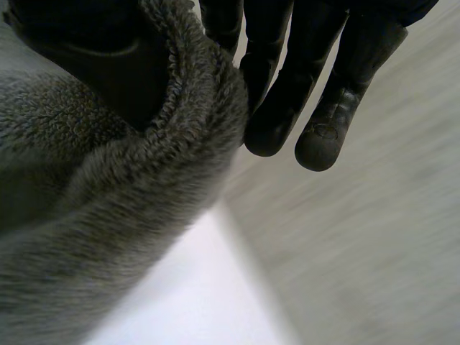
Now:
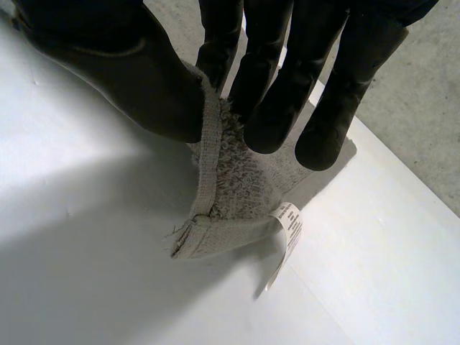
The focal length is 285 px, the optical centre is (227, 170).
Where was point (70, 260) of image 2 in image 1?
out of view
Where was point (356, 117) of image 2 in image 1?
[261, 288]
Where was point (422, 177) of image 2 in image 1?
out of view
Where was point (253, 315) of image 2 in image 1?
out of view
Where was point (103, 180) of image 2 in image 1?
out of view
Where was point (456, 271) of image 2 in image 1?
out of view
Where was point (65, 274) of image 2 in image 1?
out of view
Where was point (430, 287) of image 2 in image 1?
out of view
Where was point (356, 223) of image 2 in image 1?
out of view
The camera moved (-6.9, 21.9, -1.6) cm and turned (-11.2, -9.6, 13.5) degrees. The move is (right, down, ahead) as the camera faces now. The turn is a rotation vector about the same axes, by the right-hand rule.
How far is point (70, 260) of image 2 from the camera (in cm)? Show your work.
In image 1: out of view, so can't triangulate
Depth ≈ 11.0 cm
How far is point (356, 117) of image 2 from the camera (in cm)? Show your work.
In image 1: (261, 288)
Lens distortion: small
Without the rotation = (261, 288) rotated by (11.2, 9.6, -13.5) degrees = (327, 214)
Disparity in y = 214 - 117 = 97 px
Pixels from centre = 214 - 170 = 44 px
Depth = (focal length × move down - pixels from centre × move ahead) / disparity = (285 × 21.9 - 44 × (-1.6)) / 97 = (6241.5 - (-70.4)) / 97 = 6311.9 / 97 = 65.1 cm
